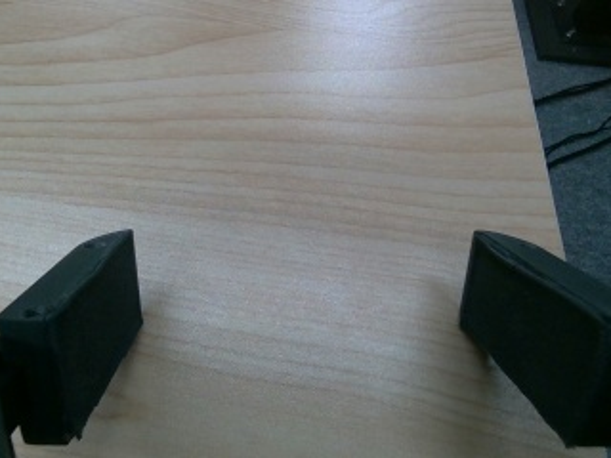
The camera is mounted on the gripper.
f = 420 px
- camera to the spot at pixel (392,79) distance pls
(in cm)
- 15.1 cm
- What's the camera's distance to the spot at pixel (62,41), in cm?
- 14.5 cm
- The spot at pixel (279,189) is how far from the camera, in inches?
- 4.9 in
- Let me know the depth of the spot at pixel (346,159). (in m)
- 0.132 m
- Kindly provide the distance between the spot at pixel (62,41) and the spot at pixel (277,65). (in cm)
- 8.1 cm
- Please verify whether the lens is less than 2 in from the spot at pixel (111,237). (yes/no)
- no
